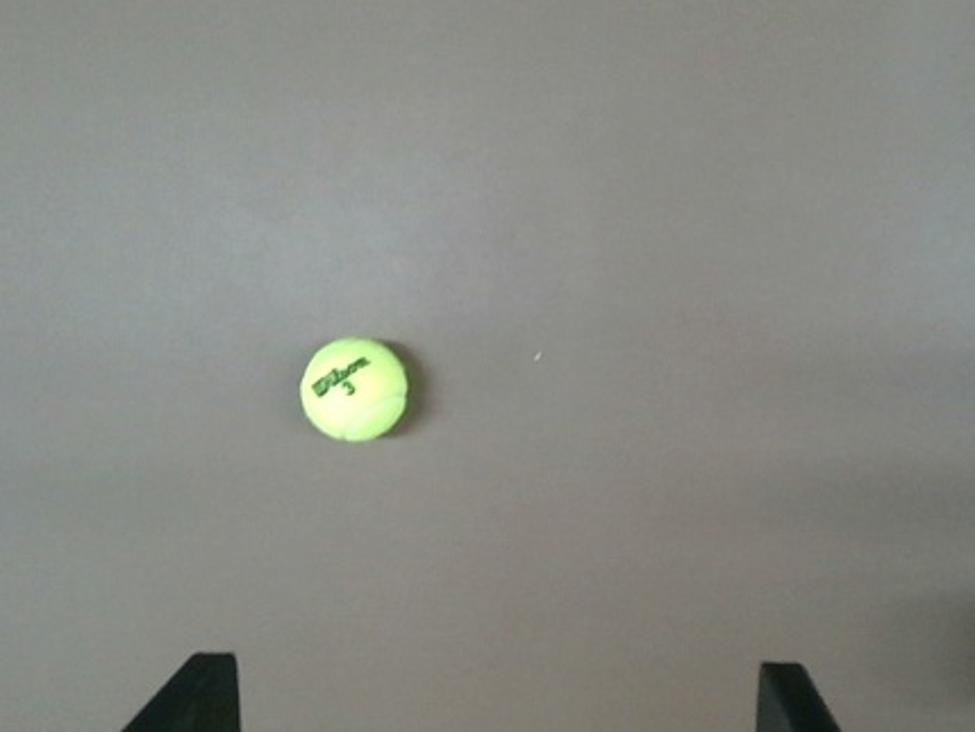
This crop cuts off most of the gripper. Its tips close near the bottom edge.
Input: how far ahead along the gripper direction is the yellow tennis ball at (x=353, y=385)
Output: Looks like 403 millimetres.
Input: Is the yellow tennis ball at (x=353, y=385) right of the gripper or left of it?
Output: Left, no doubt.
